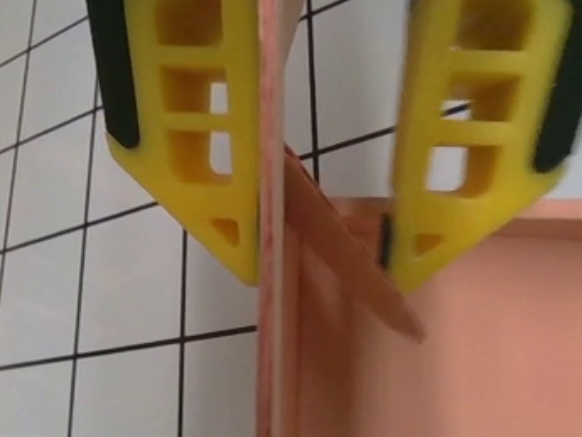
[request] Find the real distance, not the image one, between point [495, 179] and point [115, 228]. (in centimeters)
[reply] 40.1
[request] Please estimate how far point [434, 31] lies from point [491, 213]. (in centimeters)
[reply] 3.2
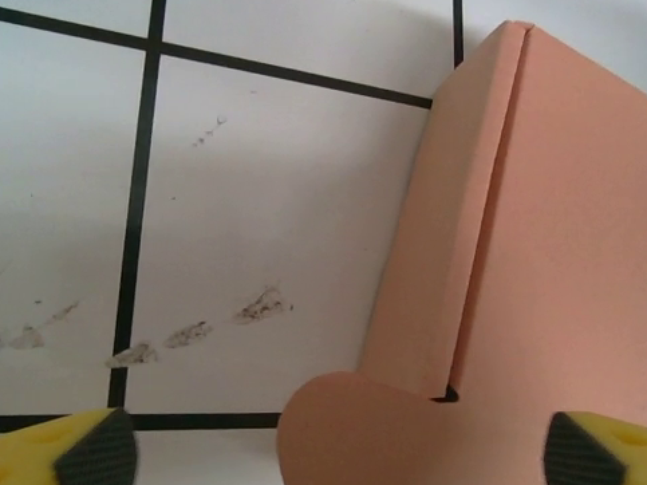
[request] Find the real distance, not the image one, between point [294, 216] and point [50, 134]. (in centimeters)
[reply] 6.6
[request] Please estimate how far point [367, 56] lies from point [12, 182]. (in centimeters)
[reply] 10.9
